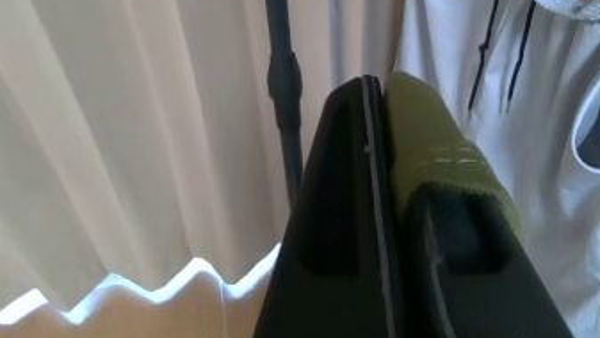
Is it more than 300 cm from the camera to the surface at 161,276? Answer yes or no.
=> No.
Camera-wise, the surface at 465,38 or the surface at 219,255, which is closer?
=> The surface at 465,38.
Judging by depth only, is the surface at 168,141 nearer to the viewer than the surface at 228,233? Answer yes or no.
=> Yes.
